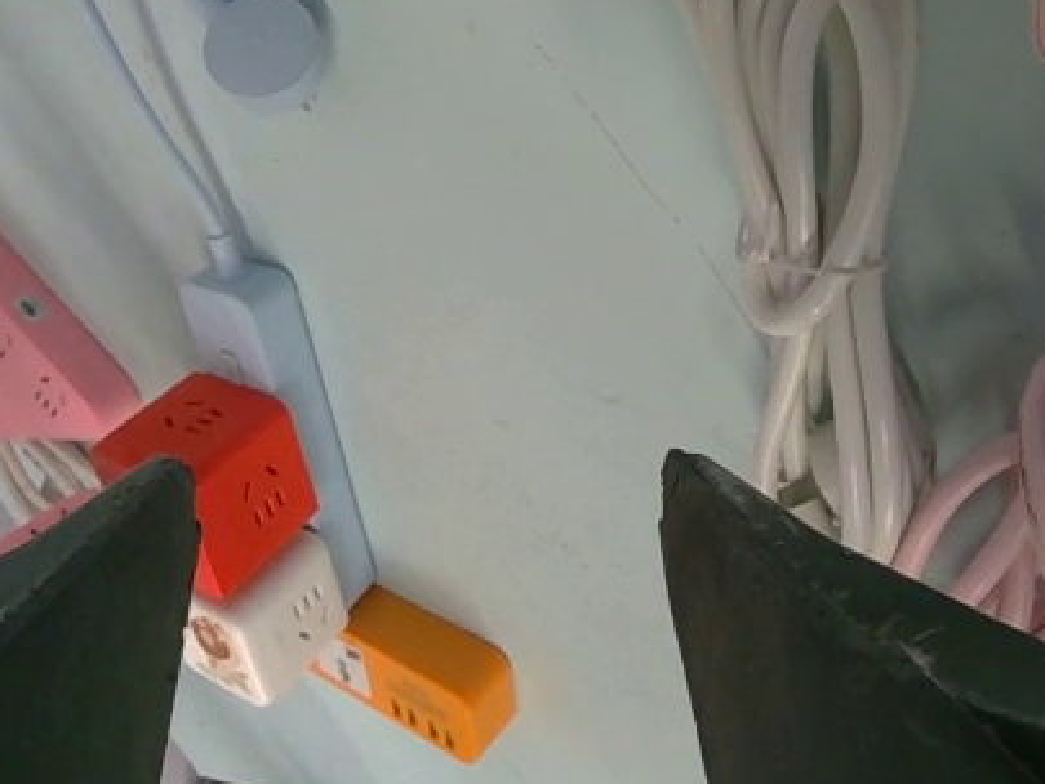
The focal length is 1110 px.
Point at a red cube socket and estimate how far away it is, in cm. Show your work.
Location: (215, 426)
Edges: (157, 399), (282, 547)
Span in the image = √((282 - 157)² + (547 - 399)²) = 194 px
Actual span ≈ 7.9 cm
Distance from the camera = focal length × actual span / span in the image = 1110 × 7.9 / 194 = 45.2 cm
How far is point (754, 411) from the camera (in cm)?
33.1
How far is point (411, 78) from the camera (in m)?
0.347
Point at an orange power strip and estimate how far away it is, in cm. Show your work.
Location: (411, 661)
Edges: (347, 625), (506, 721)
Span in the image = √((506 - 347)² + (721 - 625)²) = 186 px
Actual span ≈ 8.3 cm
Distance from the camera = focal length × actual span / span in the image = 1110 × 8.3 / 186 = 49.5 cm
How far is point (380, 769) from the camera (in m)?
0.645
